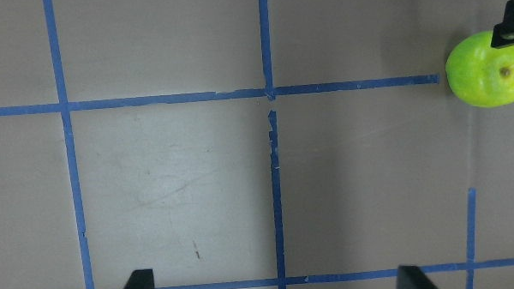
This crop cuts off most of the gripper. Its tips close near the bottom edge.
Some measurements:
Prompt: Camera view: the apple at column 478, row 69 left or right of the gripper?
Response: That's right.

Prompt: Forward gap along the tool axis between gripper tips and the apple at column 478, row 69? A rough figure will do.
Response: About 10 in along the axis.

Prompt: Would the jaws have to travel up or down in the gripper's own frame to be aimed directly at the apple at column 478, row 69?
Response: Go up.

